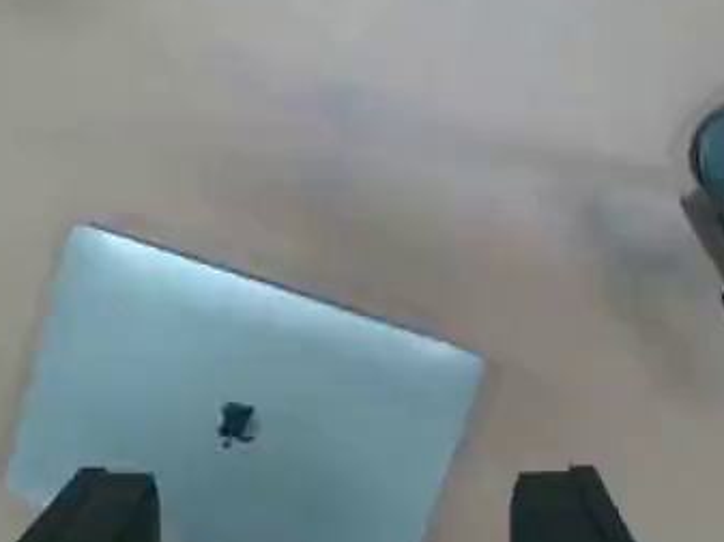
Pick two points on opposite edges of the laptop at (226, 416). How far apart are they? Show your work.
Actual span ≈ 30.5 cm
Edge pixels: (38, 356), (441, 486)
Apparent span = sqrt((441 - 38)^2 + (486 - 356)^2) = 423 px
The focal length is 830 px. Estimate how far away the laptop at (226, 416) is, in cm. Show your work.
Distance from the camera = focal length * actual span / apparent span = 830 * 30.5 / 423 = 59.8 cm
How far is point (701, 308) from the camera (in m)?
0.58
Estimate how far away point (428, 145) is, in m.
0.57
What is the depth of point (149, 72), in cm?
56.9
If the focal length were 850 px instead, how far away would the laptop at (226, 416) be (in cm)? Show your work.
Distance from the camera = focal length * actual span / apparent span = 850 * 30.5 / 423 = 61.3 cm
